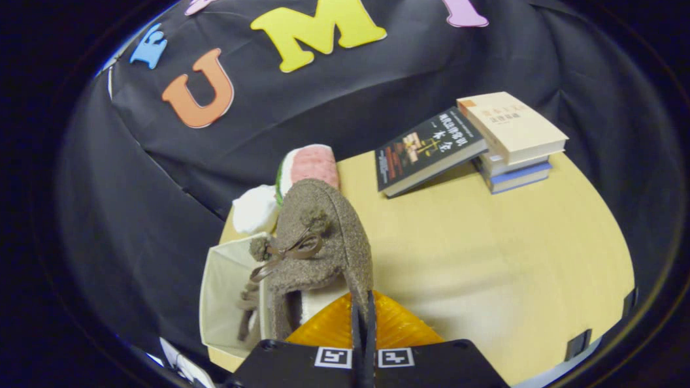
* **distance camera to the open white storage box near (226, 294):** 14.1 inches
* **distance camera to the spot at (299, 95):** 24.4 inches
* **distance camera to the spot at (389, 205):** 19.3 inches
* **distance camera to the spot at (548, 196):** 11.5 inches
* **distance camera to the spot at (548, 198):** 11.4 inches
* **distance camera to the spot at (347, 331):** 3.3 inches
